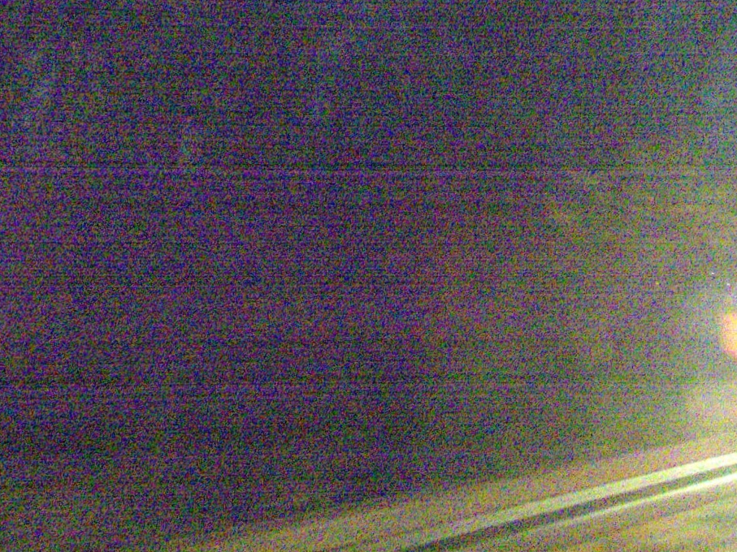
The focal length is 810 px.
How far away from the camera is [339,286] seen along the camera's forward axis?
23.6 ft

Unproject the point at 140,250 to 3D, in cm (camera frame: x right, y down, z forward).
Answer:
(-195, -22, 744)

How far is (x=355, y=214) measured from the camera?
8.85 meters

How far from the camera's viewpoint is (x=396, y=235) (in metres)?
7.21

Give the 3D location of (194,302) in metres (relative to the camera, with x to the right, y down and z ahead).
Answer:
(-1.32, 0.20, 6.56)

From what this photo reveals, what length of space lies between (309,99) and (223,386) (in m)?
44.6

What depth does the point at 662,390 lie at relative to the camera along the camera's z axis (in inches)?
334

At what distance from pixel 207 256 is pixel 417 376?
2.12 m

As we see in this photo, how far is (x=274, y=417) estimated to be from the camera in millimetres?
19910

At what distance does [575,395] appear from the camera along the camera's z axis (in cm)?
771

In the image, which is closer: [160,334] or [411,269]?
[160,334]

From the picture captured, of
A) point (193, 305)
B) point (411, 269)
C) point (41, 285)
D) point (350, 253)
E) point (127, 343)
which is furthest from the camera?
point (350, 253)

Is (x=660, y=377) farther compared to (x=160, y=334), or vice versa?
(x=660, y=377)

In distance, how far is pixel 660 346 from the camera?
306 inches

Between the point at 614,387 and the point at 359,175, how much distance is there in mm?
3275

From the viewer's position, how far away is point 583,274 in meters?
9.42

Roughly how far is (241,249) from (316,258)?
25.3 inches

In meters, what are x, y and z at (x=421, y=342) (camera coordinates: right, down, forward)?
(0.49, 0.59, 7.35)

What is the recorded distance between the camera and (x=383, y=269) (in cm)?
745

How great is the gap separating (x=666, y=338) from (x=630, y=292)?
2.32 ft

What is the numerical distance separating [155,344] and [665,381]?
16.7 feet

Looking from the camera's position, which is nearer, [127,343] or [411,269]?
[127,343]

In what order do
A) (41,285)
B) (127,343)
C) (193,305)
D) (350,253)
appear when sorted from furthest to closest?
(350,253), (193,305), (41,285), (127,343)
